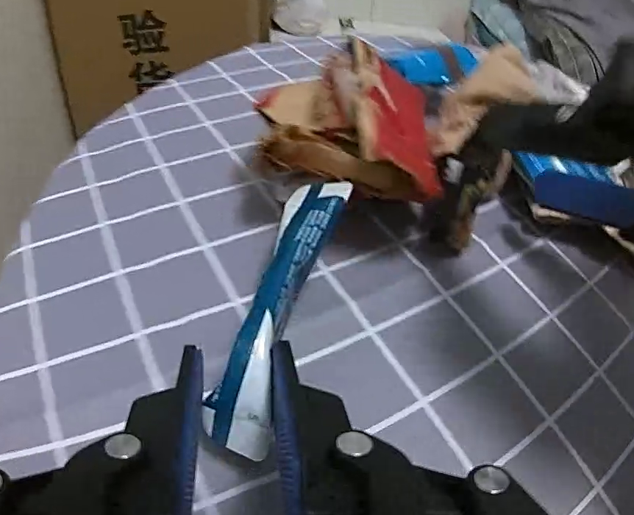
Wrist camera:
<question>Is point (x=614, y=288) nearer the camera than point (x=38, y=483), or is it the reverse?</question>
<answer>Point (x=38, y=483).</answer>
<question>Ranking the checked tablecloth at (x=112, y=224) and point (x=382, y=380) by distance from the camera, which comes out farther?</question>
<answer>The checked tablecloth at (x=112, y=224).</answer>
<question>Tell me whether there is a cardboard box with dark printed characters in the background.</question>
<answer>Yes, there is.</answer>
<question>Tell me the distance from the viewpoint to point (x=335, y=147).</question>
<answer>Approx. 17.2 cm.</answer>
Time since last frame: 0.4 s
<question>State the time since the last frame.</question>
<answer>The time since the last frame is 0.4 s.</answer>
<question>Calculate the distance from point (x=38, y=483) to the checked tablecloth at (x=112, y=224).</question>
<answer>Approx. 14.8 cm.</answer>
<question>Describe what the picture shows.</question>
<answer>A black gripper is positioned around a slim blue-and-white packet on a grey checked cloth, with crumpled brown and red packaging and other blue items behind it.</answer>
